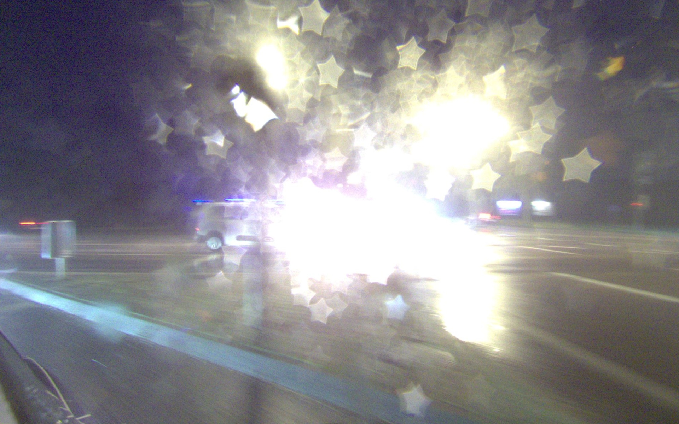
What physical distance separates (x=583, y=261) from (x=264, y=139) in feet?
32.5

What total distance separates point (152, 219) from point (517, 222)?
4186 centimetres

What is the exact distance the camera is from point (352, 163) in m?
6.26

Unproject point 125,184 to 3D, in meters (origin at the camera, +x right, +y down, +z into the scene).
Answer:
(-28.94, -3.49, 48.79)

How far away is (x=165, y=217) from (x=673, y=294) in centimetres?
4383

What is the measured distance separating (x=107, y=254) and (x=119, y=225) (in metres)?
28.7

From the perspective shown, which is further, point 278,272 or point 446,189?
point 446,189

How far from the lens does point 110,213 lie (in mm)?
40142

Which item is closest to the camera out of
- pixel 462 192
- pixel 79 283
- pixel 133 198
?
pixel 79 283

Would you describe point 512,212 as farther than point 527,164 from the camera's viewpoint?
Yes

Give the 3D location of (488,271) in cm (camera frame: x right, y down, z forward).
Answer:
(370, 142, 847)

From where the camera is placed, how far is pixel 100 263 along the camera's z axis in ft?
35.3

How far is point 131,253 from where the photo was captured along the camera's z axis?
13.3 metres

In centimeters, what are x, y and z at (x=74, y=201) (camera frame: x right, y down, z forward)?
(-3507, -122, 4762)

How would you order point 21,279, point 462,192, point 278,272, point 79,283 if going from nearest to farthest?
1. point 79,283
2. point 21,279
3. point 278,272
4. point 462,192

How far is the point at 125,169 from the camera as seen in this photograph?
160 feet

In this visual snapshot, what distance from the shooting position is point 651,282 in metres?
6.91

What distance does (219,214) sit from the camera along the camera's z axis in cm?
1308

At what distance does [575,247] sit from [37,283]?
16876 mm

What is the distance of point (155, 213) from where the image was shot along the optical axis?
4020 cm

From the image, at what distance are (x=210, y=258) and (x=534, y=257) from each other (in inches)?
431

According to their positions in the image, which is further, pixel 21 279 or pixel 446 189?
pixel 446 189

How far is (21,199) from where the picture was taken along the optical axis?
50.7m
